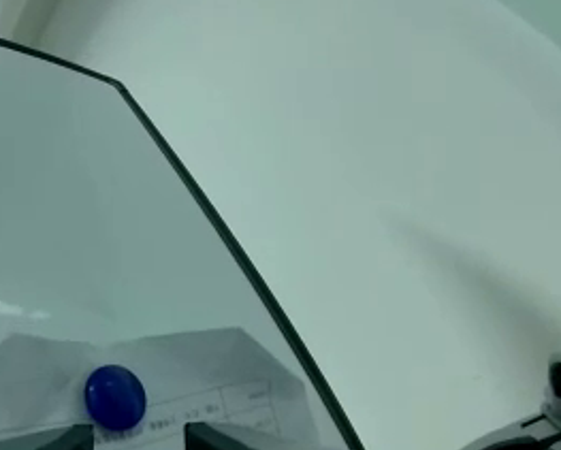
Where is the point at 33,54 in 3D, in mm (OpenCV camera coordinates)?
(-275, -227, 296)

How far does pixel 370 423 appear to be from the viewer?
2.179 feet

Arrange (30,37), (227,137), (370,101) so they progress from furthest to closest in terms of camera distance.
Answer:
(30,37) > (227,137) > (370,101)

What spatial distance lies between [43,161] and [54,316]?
131 millimetres

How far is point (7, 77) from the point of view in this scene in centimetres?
22.2

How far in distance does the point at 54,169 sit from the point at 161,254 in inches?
3.98

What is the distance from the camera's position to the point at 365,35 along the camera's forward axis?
753mm

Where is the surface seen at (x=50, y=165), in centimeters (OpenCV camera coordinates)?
(-15.7, -4.9, 18.8)

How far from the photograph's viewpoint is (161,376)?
0.145 metres

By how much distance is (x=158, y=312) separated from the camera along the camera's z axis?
0.580ft

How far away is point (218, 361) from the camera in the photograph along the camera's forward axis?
189 millimetres

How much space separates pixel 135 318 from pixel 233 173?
2.405ft

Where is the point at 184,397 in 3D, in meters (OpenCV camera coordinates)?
(-0.044, 0.090, 0.148)

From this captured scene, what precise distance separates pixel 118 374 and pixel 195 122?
3.017 ft

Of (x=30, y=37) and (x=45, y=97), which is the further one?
(x=30, y=37)

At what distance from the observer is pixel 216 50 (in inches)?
36.67

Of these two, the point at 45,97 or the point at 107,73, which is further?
the point at 107,73

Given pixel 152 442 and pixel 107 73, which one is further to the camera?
pixel 107 73

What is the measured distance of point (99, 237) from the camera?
0.587ft

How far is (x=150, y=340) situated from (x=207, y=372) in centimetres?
4.2

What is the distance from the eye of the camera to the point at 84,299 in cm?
13.8

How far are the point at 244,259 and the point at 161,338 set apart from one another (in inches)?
6.30

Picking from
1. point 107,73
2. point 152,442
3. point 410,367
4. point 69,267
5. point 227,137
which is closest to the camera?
point 152,442
